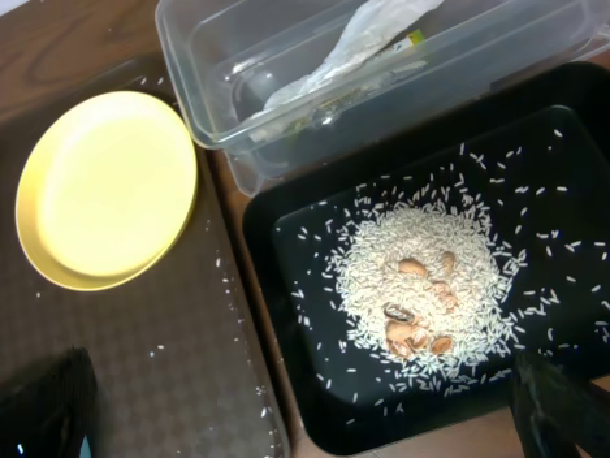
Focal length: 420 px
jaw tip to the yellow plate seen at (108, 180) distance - 353 mm
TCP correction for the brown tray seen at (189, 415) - left 84 mm, then down 194 mm
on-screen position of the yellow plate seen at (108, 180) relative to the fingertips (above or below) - above
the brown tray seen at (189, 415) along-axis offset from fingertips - 165 mm
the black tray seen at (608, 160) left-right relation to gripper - right
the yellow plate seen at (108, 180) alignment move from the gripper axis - left 177 mm, then down 47 mm
